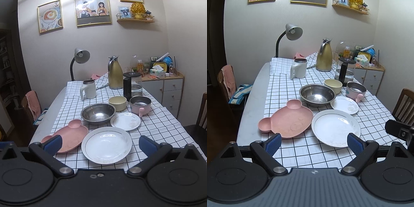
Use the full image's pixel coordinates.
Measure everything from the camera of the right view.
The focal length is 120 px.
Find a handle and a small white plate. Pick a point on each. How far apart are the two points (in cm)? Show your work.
Handle: at (359, 97), depth ≈ 60.7 cm
Small white plate: at (344, 105), depth ≈ 63.3 cm
Difference in the image plane ≈ 9.0 cm
Depth difference = 63.3 − 60.7 = 2.6 cm
Total distance = √(difference in the image plane² + depth difference²) = √(9.0² + 2.6²) = 9.4 cm
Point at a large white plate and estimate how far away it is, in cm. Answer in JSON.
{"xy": [335, 127], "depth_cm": 49.4}
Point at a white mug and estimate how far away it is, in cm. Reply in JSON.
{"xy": [299, 68], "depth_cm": 79.7}
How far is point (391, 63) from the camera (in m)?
1.125
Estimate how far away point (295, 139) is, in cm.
43.2
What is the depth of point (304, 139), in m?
0.434
